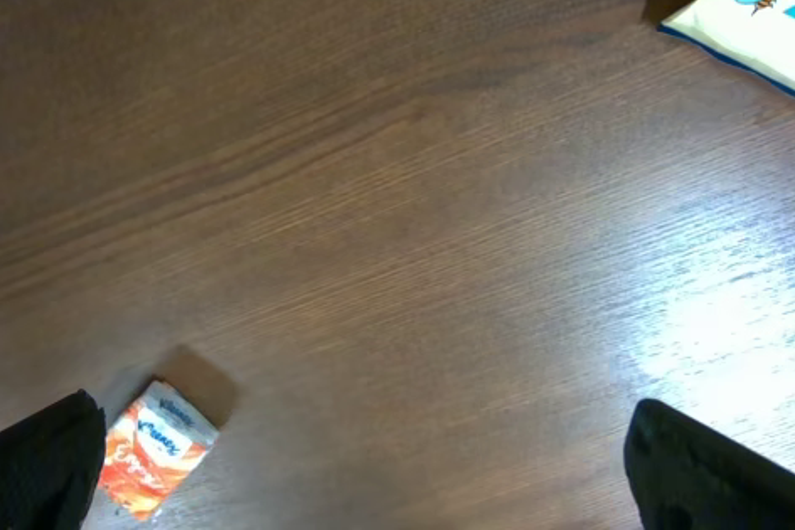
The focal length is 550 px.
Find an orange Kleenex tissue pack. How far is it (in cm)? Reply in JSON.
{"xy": [159, 438], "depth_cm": 33.4}
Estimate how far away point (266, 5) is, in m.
0.281
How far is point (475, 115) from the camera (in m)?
0.288
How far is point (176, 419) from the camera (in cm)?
33.6
